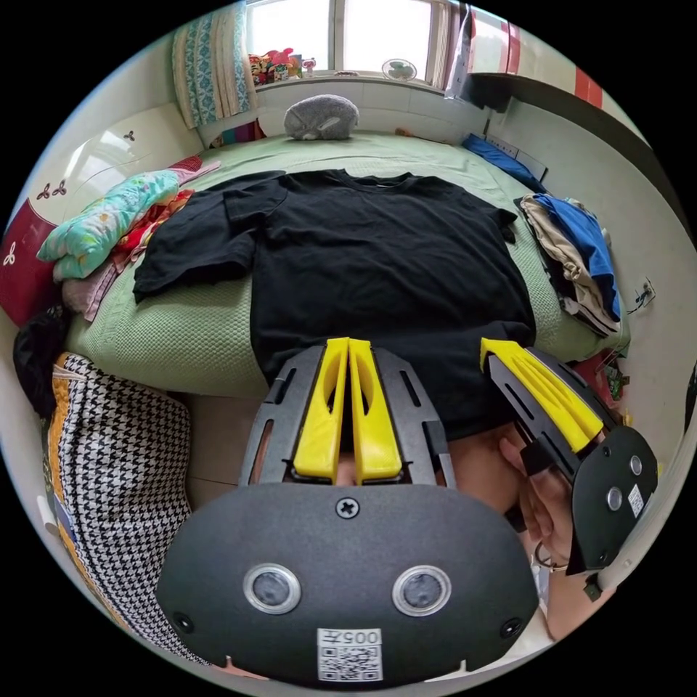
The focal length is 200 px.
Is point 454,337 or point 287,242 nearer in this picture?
point 454,337

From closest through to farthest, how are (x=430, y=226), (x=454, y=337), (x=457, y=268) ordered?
(x=454, y=337) → (x=457, y=268) → (x=430, y=226)

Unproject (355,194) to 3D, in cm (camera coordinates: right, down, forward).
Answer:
(1.0, -38.3, 39.9)

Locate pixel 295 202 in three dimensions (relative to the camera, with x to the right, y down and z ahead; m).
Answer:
(-0.123, -0.331, 0.363)

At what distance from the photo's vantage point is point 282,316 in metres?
0.277

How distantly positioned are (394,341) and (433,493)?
230mm

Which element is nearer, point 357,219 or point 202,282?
point 202,282

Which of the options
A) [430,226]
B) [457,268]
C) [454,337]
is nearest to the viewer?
[454,337]

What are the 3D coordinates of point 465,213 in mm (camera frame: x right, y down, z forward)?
(269, -332, 369)

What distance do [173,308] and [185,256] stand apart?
109mm

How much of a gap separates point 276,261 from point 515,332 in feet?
1.358

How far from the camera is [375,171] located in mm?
474

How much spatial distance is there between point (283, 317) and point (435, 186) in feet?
1.733

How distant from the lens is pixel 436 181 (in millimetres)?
406

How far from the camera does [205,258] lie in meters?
0.275

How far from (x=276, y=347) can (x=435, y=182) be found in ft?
1.906

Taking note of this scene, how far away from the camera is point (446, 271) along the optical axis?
0.298m

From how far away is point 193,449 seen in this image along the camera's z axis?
0.601 m

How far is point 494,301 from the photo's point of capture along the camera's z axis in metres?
0.283

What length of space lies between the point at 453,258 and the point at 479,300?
0.092 metres

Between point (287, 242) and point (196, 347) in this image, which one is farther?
point (287, 242)

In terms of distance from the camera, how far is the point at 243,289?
302 millimetres

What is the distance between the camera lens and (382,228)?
1.156 feet
